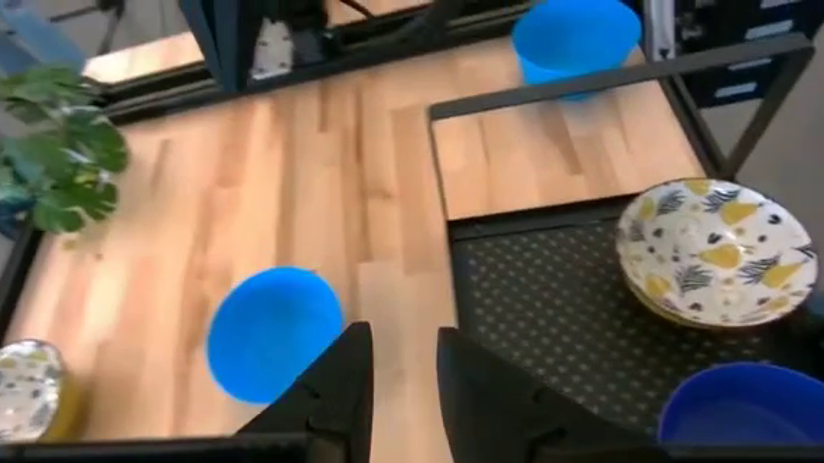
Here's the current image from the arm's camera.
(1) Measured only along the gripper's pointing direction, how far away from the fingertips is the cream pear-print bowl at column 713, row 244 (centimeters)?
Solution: 24.6 centimeters
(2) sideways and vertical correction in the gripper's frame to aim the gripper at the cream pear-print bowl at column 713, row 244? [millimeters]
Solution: 257 millimeters to the right, 53 millimeters down
